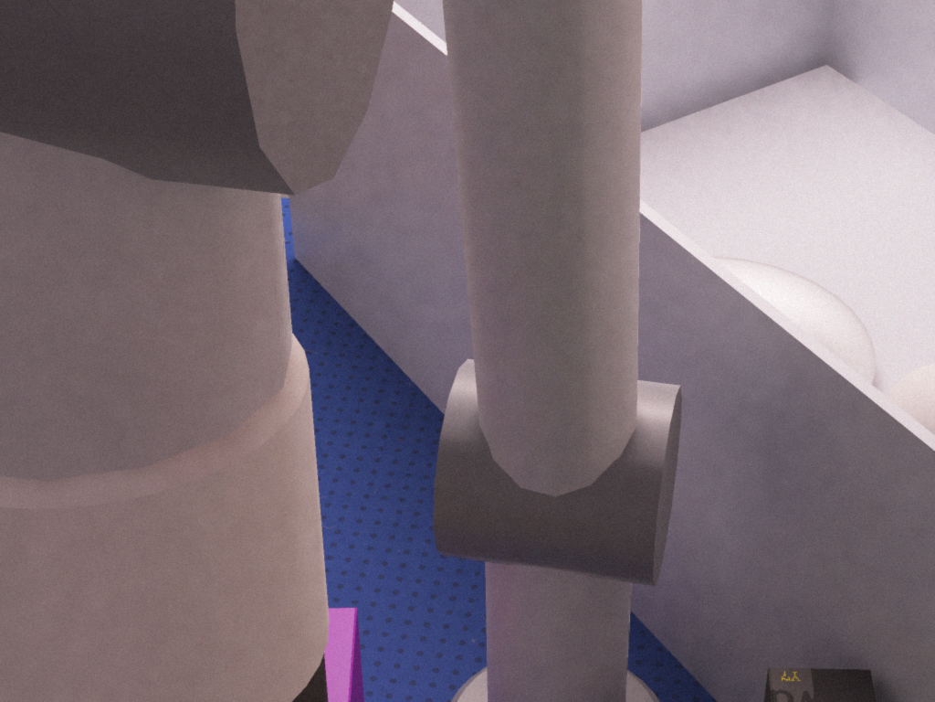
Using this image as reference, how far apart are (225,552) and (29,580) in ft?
0.082

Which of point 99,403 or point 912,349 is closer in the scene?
point 99,403

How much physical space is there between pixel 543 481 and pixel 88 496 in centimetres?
43.2

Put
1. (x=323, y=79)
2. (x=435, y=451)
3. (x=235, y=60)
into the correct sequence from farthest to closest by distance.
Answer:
(x=435, y=451) → (x=323, y=79) → (x=235, y=60)

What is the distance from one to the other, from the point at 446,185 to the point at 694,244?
0.194 m

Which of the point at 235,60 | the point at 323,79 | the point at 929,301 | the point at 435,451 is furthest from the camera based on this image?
the point at 929,301

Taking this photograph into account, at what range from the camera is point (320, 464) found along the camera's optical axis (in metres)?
0.974

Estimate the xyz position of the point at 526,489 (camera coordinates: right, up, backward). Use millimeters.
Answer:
(21, -48, -668)

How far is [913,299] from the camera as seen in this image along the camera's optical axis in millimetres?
1068

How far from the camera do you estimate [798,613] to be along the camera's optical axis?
29.94 inches

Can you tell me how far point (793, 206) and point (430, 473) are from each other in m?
0.312

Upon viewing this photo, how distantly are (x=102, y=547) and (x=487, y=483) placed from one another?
0.435m

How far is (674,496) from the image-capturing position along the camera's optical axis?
2.677ft

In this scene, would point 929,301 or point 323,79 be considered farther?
point 929,301

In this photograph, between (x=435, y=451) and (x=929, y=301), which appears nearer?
(x=435, y=451)

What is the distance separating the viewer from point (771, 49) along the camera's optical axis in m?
1.231

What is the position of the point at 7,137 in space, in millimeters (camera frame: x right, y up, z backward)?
(-51, 24, -214)

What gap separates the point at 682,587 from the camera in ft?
2.751

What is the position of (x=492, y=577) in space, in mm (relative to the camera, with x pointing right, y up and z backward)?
(9, -85, -720)

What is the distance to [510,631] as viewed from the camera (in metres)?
0.726

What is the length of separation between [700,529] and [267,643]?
1.840 feet

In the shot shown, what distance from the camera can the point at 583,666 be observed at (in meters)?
0.729

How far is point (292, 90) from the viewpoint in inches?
8.40
